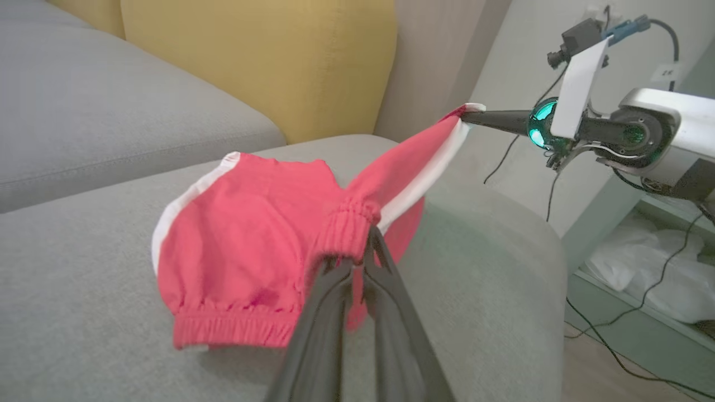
Pick the nearer of the surface at (x=104, y=66) and the surface at (x=227, y=281). Tell me briefly.
The surface at (x=227, y=281) is closer.
Pick the nearer of the surface at (x=214, y=319) and the surface at (x=427, y=300). Tell me briefly.
The surface at (x=214, y=319) is closer.
Pick the nearer of the surface at (x=545, y=200) and the surface at (x=310, y=94). Tell me briefly.
The surface at (x=310, y=94) is closer.
